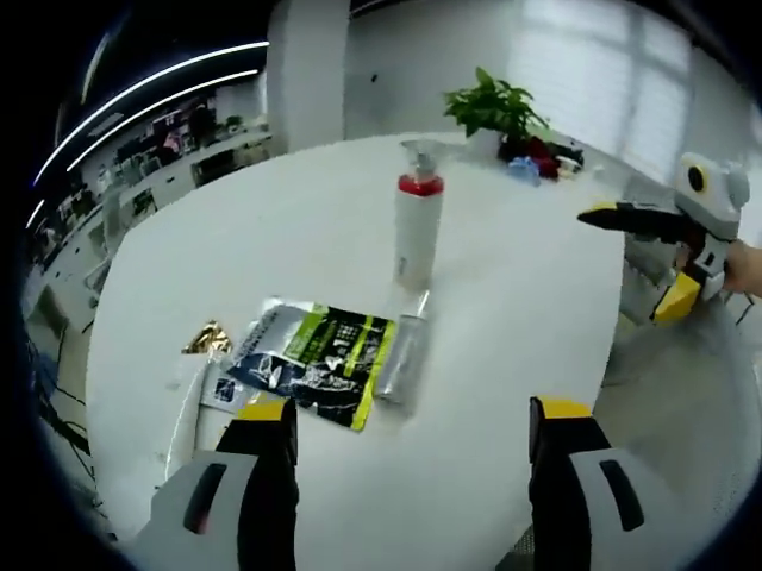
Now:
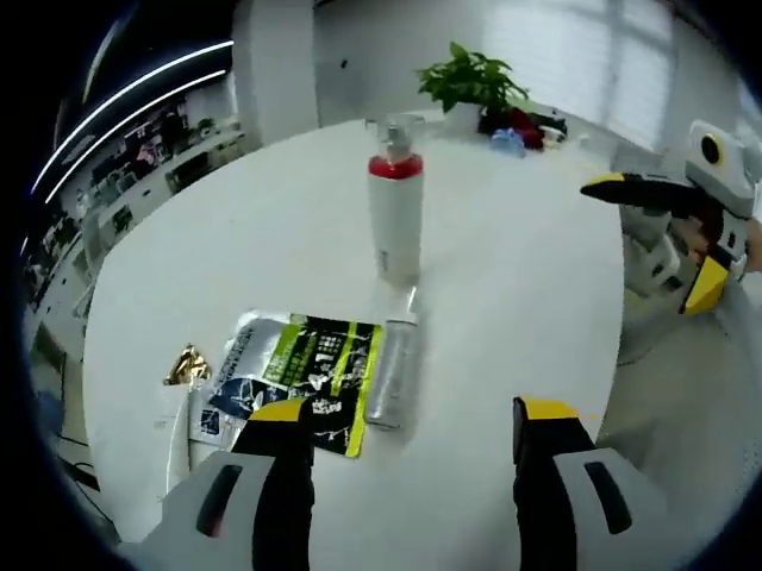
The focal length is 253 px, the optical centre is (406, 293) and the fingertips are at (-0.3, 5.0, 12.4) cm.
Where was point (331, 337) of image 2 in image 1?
[349, 326]
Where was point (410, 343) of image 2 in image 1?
[419, 338]
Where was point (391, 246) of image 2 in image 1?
[410, 254]
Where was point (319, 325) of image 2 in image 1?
[339, 315]
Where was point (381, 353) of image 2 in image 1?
[393, 344]
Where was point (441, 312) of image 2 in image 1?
[450, 314]
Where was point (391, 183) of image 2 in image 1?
[416, 200]
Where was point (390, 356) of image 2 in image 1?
[401, 346]
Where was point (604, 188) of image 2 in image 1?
[600, 216]
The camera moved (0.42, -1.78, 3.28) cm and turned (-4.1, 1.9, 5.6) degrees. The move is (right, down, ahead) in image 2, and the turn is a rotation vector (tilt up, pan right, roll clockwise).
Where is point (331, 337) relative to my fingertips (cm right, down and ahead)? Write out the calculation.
Match in image 1: (349, 326)
Lens distortion: small
Corrected for the turn = (349, 326) rotated by (4.1, -1.9, -5.6) degrees = (343, 314)
Parallax in y = 314 - 337 = -23 px
Pixels from centre = 314 - 293 = 21 px
Depth = (focal length · move down - pixels from centre · move ahead) / parallax = (253 · (-1.78) - 21 · 3.28) / (-23) = (-450.34 - 68.88) / (-23) = -519.22 / (-23) = 22.6 cm
Right of the camera ≈ -7.0 cm
Down from the camera ≈ 4.1 cm
From the fingertips = (right, down, depth) - fingertips = (-7.0, 4.1, 22.6) - (-0.3, 5.0, 12.4) = (-6.7, -0.9, 10.2) cm
Between the fingers? no
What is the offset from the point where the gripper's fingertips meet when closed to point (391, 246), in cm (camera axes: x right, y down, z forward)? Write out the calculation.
Match in image 1: (410, 254)
Lens distortion: small
Corrected for the turn = (410, 254) rotated by (4.1, -1.9, -5.6) degrees = (397, 235)
Parallax in y = 235 - 246 = -11 px
Pixels from centre = 235 - 293 = -58 px
Depth = (focal length · move down - pixels from centre · move ahead) / parallax = (253 · (-1.78) - (-58) · 3.28) / (-11) = (-450.34 - (-190.24)) / (-11) = -260.1 / (-11) = 23.6 cm
Right of the camera = (x - centre x) · depth / focal length = (391 - 406) · 23.6 / 253 = -1.4 cm
Down from the camera = (y - centre y) · depth / focal length = (246 - 293) · 23.6 / 253 = -4.4 cm
From the fingertips = (right, down, depth) - fingertips = (-1.4, -4.4, 23.6) - (-0.3, 5.0, 12.4) = (-1.1, -9.4, 11.2) cm
Between the fingers? no
